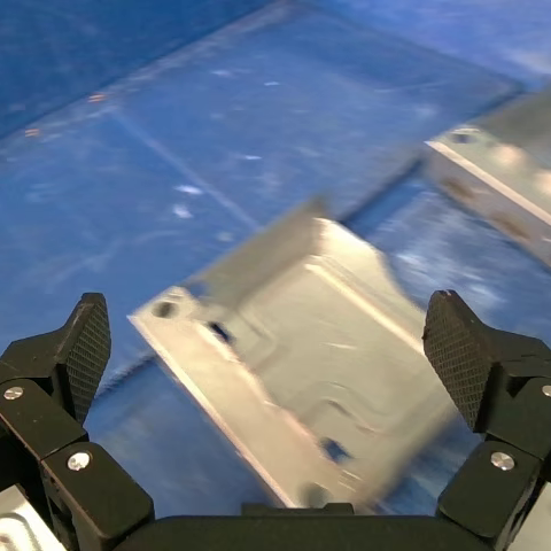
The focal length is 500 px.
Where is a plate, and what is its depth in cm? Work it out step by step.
Location: (311, 367)
Edge pixels: (229, 253), (402, 472)
Span in the image = √((402 - 229)² + (472 - 253)²) = 279 px
Physical span ≈ 11.5 cm
Depth = focal length · physical span / span in the image = 500 · 11.5 / 279 = 20.6 cm
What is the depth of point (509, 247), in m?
0.229
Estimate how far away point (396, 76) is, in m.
0.333
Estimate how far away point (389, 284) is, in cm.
22.5
